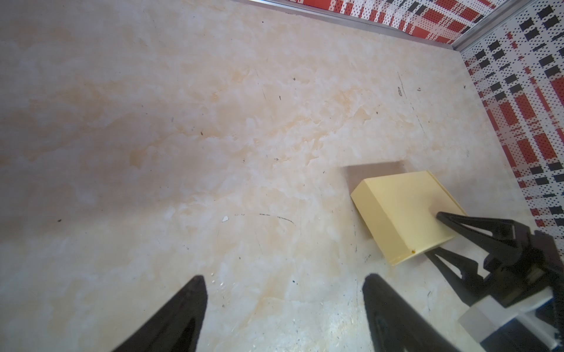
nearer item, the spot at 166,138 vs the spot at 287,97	the spot at 166,138
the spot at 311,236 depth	0.269 m
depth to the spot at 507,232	0.236 m
